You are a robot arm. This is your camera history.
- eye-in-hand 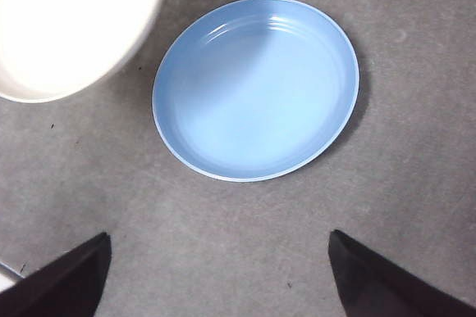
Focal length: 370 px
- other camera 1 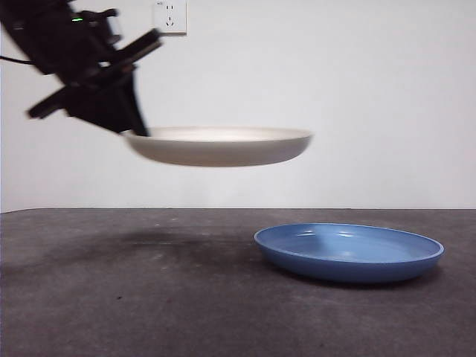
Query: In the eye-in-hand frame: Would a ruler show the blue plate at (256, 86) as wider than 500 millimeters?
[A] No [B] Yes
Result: A
